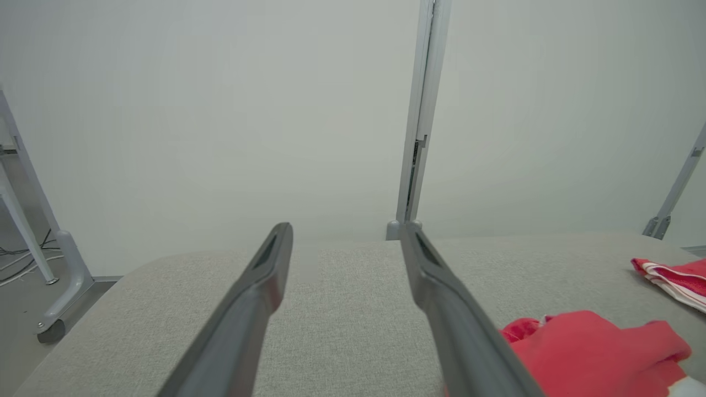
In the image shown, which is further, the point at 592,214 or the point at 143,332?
the point at 592,214

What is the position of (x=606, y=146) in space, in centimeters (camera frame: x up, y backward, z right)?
(19.4, -81.6, 80.3)

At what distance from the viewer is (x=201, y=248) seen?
0.810 metres

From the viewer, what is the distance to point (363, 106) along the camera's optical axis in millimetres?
694

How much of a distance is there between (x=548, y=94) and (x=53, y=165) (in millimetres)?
1336

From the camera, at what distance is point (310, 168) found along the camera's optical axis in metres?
0.746

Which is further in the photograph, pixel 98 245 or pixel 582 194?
pixel 582 194

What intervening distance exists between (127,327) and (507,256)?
0.564 meters

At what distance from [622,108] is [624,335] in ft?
2.962

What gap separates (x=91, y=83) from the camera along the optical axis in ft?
1.963

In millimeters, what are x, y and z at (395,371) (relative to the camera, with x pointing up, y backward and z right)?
(-161, -261, 43)

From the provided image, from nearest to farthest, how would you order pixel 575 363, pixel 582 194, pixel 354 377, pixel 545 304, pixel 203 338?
pixel 203 338 → pixel 575 363 → pixel 354 377 → pixel 545 304 → pixel 582 194

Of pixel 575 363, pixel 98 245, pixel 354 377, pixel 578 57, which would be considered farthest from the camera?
pixel 98 245

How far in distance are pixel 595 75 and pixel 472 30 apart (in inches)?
15.77

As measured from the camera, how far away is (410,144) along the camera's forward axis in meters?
0.752

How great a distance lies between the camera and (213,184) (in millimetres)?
733

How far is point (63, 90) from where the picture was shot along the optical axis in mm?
595

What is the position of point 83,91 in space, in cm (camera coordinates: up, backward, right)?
(27.6, -60.2, -63.3)

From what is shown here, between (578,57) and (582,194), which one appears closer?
(578,57)

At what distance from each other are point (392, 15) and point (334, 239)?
61.1cm

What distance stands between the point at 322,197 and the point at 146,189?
1.564ft

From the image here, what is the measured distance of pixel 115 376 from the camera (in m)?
0.254

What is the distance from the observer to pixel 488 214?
2.874ft
